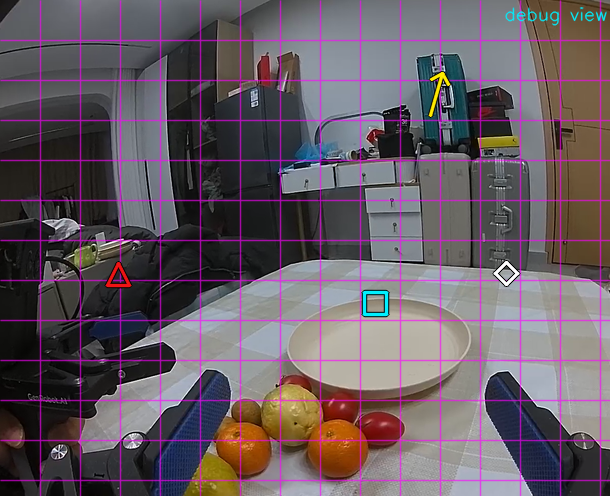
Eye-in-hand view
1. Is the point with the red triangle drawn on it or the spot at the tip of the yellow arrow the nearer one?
point with the red triangle drawn on it
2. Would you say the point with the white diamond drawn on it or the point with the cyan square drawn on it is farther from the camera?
point with the white diamond drawn on it
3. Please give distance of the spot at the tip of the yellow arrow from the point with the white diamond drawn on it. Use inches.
65.2
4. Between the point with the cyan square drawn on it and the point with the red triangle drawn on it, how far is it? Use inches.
33.5
